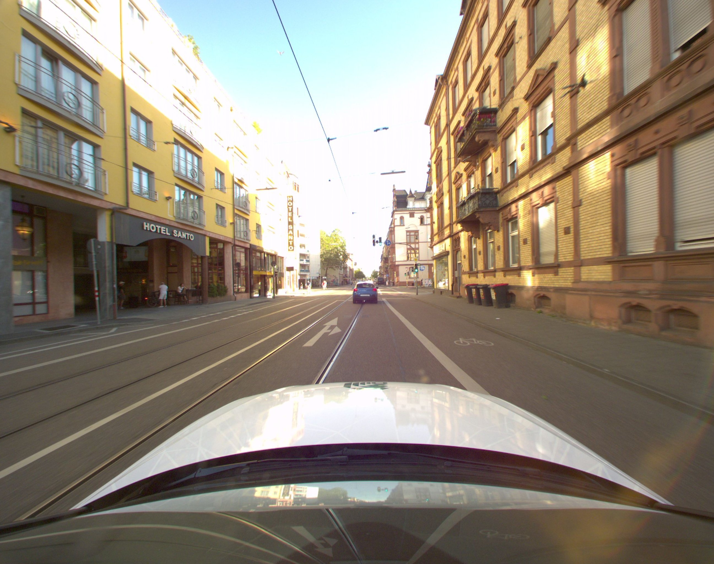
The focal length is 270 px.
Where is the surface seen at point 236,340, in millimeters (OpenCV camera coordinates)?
(-3499, 1642, 7444)

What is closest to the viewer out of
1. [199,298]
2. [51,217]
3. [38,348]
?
[38,348]

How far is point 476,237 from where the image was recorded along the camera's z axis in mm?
15486

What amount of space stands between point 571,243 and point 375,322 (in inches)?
263

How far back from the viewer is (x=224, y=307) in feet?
59.1

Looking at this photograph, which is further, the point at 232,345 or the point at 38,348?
the point at 38,348

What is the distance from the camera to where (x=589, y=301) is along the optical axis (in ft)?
23.8

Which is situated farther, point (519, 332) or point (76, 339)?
point (76, 339)

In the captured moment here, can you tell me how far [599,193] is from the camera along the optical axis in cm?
704

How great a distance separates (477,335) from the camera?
7.27 metres

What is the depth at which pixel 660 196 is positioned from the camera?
18.4ft

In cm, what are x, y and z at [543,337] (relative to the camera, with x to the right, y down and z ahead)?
(433, 135, 637)

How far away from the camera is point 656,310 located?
18.4ft

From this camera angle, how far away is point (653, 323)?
5609 mm

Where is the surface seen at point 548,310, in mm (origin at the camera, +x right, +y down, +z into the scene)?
(6472, 1026, 9270)

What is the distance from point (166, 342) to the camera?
7.28 m

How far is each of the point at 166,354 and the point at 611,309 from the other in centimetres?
1065

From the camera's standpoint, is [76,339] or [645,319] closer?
[645,319]

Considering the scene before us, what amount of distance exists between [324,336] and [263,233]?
2473 centimetres

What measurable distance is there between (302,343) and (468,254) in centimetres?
1363

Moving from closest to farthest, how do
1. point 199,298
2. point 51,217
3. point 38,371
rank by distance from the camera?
point 38,371 < point 51,217 < point 199,298

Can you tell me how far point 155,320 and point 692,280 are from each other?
18.0 metres

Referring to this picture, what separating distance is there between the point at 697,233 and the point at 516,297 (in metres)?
6.34
